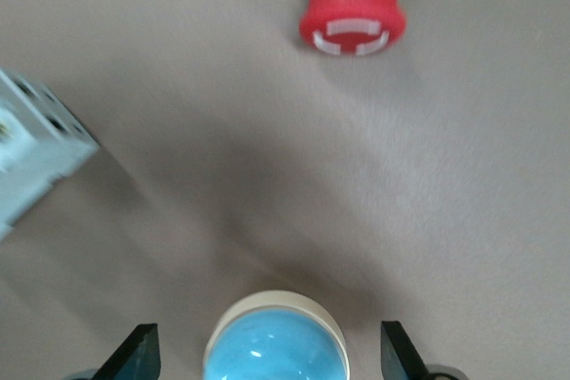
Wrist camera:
camera range to the white circuit breaker = 0.125 m
the white circuit breaker height off gripper centerline, wrist view = 0.080 m up
lateral gap to the white circuit breaker = 0.076 m left
